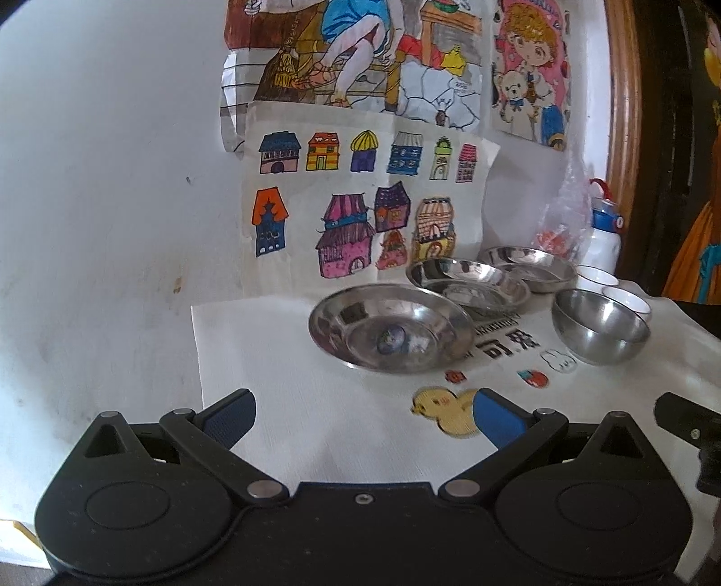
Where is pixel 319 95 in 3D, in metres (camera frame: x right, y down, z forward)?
(-0.051, -0.249, 0.331)

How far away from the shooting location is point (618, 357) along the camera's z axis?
271 millimetres

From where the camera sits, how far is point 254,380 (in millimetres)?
265

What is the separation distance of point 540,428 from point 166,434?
0.343 feet

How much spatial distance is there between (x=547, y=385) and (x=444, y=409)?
111 millimetres

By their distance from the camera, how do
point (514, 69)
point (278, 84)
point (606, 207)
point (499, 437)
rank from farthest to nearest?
point (606, 207) > point (514, 69) > point (278, 84) > point (499, 437)

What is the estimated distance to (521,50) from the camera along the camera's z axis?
408mm

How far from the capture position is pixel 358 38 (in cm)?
31.0

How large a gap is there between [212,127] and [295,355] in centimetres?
25.7

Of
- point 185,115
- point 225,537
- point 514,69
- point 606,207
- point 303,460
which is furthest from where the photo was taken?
point 606,207

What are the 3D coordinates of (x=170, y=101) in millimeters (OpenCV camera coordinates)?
(-202, -219, 260)

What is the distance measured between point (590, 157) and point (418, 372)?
2.243 feet

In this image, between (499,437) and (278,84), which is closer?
(499,437)

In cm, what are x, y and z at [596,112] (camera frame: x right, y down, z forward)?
(52.5, -44.4, 52.1)

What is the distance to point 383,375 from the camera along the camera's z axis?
28.2 cm

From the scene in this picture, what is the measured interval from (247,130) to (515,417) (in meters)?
0.361

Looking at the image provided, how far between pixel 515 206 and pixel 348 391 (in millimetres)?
481

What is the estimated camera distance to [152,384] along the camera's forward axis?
38.1cm

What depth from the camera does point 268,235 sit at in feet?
1.249

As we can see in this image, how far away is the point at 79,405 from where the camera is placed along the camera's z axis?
33.5cm

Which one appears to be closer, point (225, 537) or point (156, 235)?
point (225, 537)

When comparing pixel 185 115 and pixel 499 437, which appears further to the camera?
pixel 185 115

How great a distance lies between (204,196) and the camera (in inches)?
12.83
